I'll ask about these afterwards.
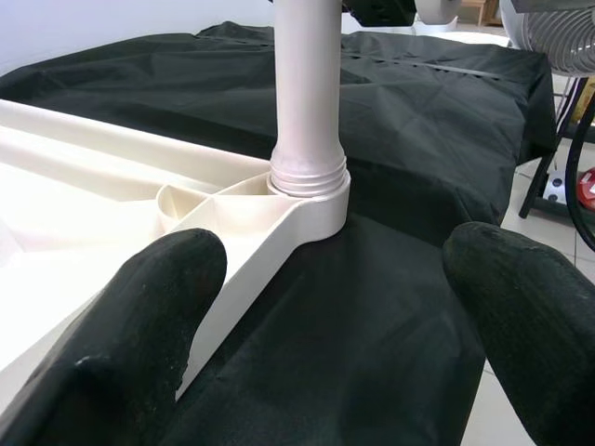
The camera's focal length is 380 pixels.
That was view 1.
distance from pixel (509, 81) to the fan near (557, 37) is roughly 10in
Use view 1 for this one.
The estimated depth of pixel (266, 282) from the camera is 8in.
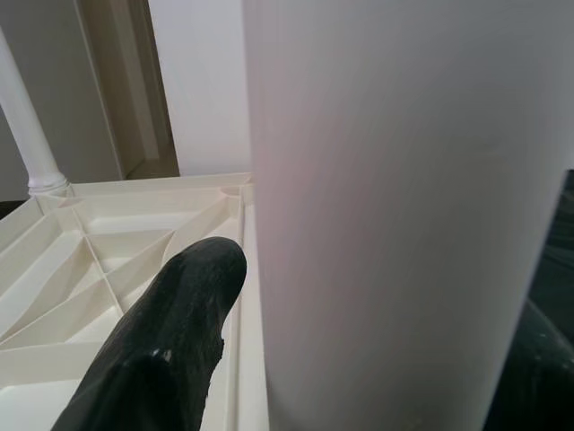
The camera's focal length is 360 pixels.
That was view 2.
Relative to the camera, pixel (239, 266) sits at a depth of 3in.
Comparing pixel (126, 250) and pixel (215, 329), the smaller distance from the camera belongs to pixel (215, 329).
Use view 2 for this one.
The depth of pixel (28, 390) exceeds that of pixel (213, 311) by 7in.
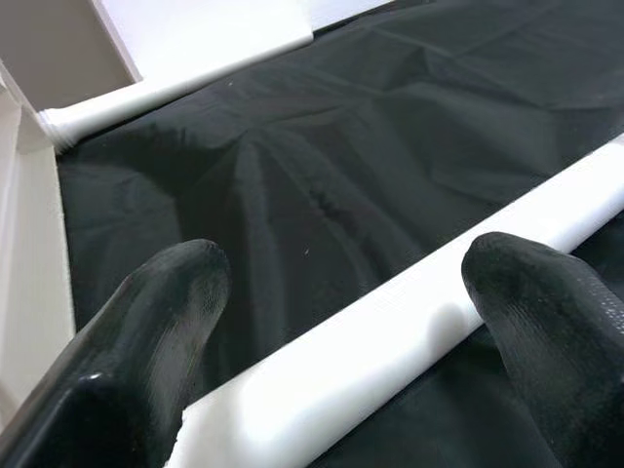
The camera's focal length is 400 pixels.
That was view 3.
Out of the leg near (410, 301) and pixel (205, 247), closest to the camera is pixel (205, 247).
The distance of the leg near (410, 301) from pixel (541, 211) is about 3in.
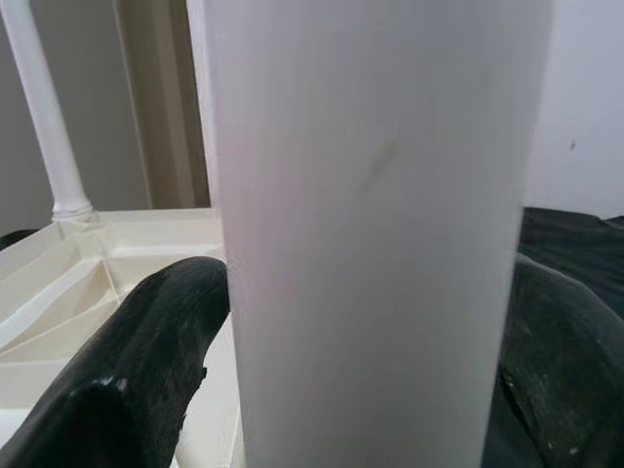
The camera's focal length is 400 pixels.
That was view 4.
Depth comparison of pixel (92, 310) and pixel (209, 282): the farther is pixel (92, 310).
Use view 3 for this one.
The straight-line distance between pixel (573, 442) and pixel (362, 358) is 3in.
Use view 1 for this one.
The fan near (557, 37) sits 28in from the camera.
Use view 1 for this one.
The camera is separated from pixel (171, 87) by 17in.
